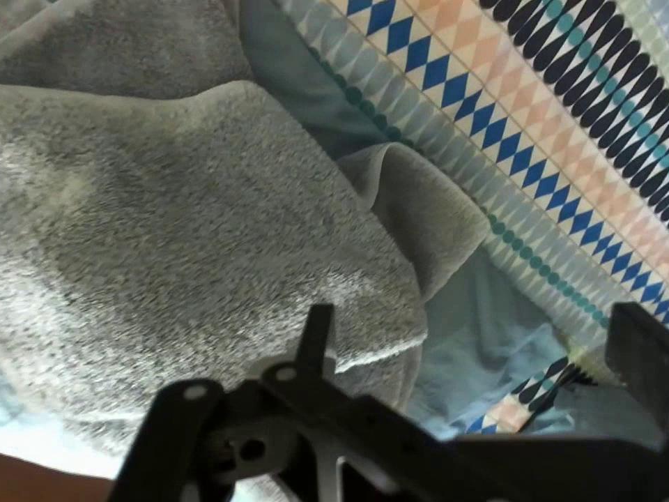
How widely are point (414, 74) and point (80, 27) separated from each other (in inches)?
10.94

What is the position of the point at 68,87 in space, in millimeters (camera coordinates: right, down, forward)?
(-177, -109, 360)

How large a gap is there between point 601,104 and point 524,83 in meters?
0.10

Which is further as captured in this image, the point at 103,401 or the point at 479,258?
the point at 479,258

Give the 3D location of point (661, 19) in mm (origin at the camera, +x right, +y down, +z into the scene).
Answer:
(330, -234, 492)

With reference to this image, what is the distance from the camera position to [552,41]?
489 mm

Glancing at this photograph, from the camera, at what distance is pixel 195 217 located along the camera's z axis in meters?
0.34

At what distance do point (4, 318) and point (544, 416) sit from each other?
0.66 meters

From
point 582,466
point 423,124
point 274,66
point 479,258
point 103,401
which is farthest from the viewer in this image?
point 479,258

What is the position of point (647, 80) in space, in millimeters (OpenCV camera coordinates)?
(335, -183, 523)

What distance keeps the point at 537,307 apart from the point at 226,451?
0.61 metres

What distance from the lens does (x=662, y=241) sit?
2.073 feet

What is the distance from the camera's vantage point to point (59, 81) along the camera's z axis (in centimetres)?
35.8

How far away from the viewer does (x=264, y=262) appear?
0.34 meters

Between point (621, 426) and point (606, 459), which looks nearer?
point (606, 459)

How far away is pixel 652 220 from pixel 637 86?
18.2cm

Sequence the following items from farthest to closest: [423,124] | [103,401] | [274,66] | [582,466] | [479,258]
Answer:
1. [479,258]
2. [423,124]
3. [274,66]
4. [103,401]
5. [582,466]

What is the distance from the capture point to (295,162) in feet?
1.20

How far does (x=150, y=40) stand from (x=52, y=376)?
0.23 metres

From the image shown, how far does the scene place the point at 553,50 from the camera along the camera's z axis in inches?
19.45

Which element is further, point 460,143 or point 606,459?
point 460,143

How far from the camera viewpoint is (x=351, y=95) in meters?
0.48

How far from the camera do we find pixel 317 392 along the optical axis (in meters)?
0.11
